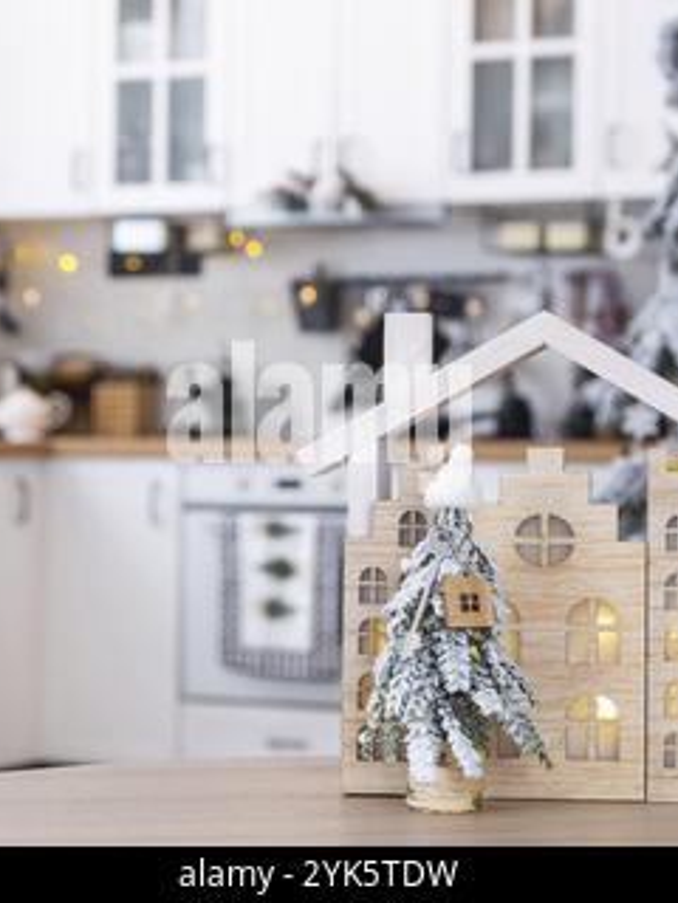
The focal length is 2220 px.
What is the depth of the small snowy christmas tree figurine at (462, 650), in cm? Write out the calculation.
Edges: (460, 445), (543, 766)
True size: about 25.2 cm
Size in pixels = sqrt((543 - 460)^2 + (766 - 445)^2) = 332 px
Depth = focal length * true size / size in pixels = 2220 * 25.2 / 332 = 168.5 cm
